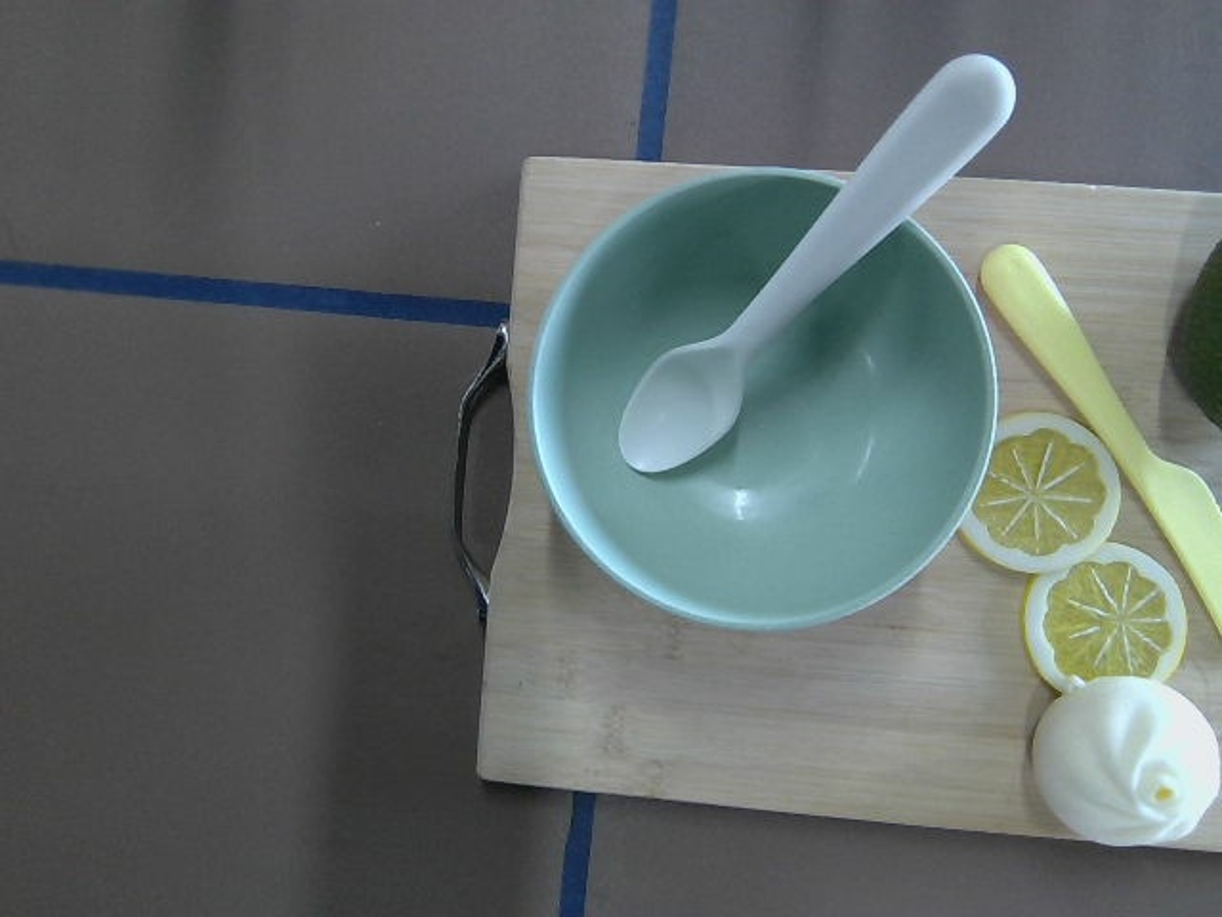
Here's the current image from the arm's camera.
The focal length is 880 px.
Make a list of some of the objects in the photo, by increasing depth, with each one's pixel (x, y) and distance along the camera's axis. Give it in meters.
white cream swirl: [1121, 761]; 0.295 m
white spoon: [690, 398]; 0.297 m
light green bowl: [862, 440]; 0.298 m
yellow plastic knife: [1184, 509]; 0.321 m
lemon slice: [1117, 612]; 0.323 m
lemon slice: [1049, 495]; 0.324 m
wooden cutting board: [923, 705]; 0.328 m

